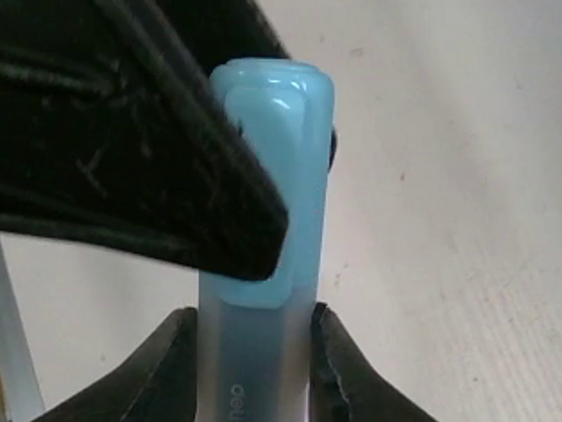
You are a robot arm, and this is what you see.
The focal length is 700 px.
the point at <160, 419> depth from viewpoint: 0.10m
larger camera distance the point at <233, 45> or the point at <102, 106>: the point at <233, 45>
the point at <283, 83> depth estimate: 0.13m
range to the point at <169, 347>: 0.12m
